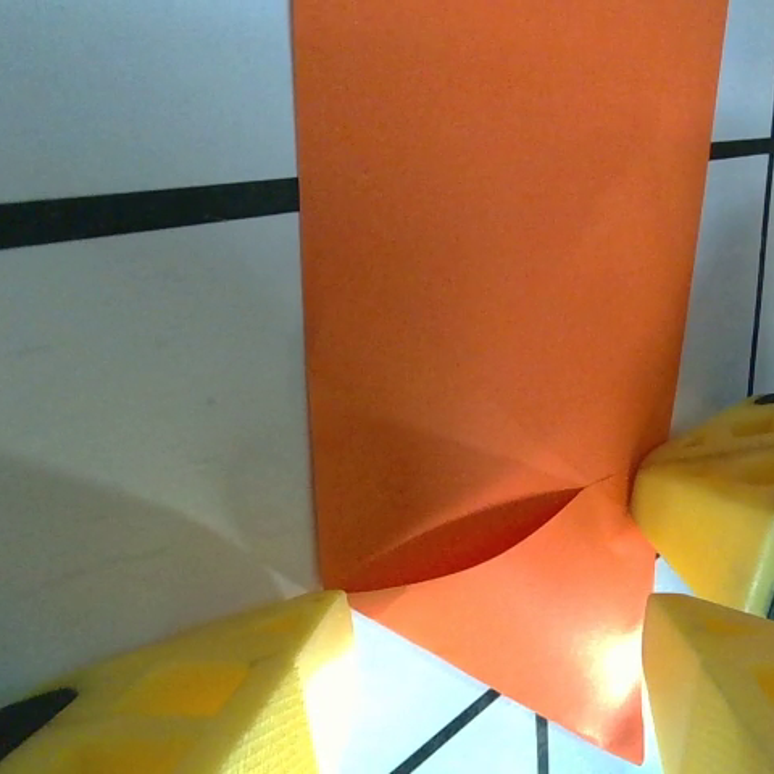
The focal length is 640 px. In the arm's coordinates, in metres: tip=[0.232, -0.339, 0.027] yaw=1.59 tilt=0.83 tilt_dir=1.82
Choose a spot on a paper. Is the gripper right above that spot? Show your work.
Paper: at (503, 157)
Going straight down, the gripper lands at: (416, 577)
Offset right in the picture ≈ 0.020 m
Offset up in the picture ≈ 0.066 m
Picture right, in the arm's axes = (cos(yaw), sin(yaw)) = (cos(1.59), sin(1.59)) = (-0.019, 1.000)
Picture up, in the arm's axes = (-sin(yaw), cos(yaw)) = (-1.000, -0.019)
Move = offset right × picture right + offset up × picture up = 0.020 × (-0.019, 1.000) + 0.066 × (-1.000, -0.019) = (-0.066, 0.019) m
New position = tip + move = (0.232, -0.339) + (-0.066, 0.019) = (0.166, -0.320) m
Distance to move = √((-0.066)² + 0.019²) = 0.069 m
Lined up (within 0.02 m)? 0.069 ≥ 0.02, so no
